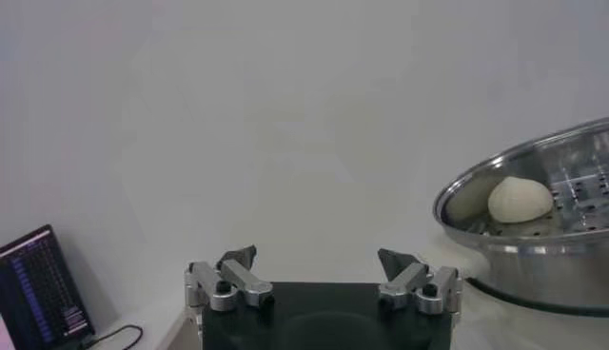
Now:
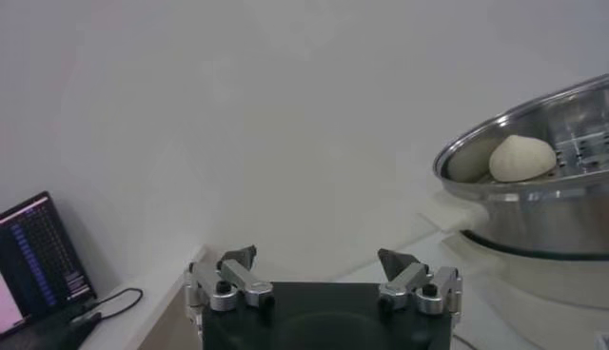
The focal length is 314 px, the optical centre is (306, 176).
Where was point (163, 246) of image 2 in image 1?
[163, 280]
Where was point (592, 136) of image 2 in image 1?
[586, 178]
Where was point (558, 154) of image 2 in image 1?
[554, 195]
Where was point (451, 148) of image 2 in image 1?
[449, 190]
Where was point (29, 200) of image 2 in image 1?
[31, 233]
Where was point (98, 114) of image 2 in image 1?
[104, 149]
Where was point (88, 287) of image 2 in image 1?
[86, 323]
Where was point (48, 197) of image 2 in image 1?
[50, 230]
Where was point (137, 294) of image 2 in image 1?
[137, 332]
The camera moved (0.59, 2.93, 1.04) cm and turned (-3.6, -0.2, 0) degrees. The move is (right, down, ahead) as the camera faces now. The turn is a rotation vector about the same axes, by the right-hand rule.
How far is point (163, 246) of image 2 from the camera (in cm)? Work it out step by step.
In image 1: (163, 280)
Lens distortion: small
With the camera's turn undone = (163, 280) rotated by (3.6, 0.2, 0) degrees = (167, 258)
Disparity in y = 258 − 246 = 12 px
Pixels from centre = 258 − 176 = 82 px
Depth = (focal length × move down − pixels from centre × move ahead) ÷ disparity = (314 × 2.93 − 82 × 1.04) ÷ 12 = (920.02 − 85.28) ÷ 12 = 834.74 ÷ 12 = 69.6 cm
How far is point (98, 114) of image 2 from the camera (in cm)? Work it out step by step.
In image 1: (104, 149)
Lens distortion: small
With the camera's turn undone = (104, 149) rotated by (3.6, 0.2, 0) degrees = (104, 129)
Disparity in y = 129 − 114 = 15 px
Pixels from centre = 129 − 176 = -47 px
Depth = (focal length × move down − pixels from centre × move ahead) ÷ disparity = (314 × 2.93 − (-47) × 1.04) ÷ 15 = (920.02 − (-48.88)) ÷ 15 = 968.9 ÷ 15 = 64.6 cm
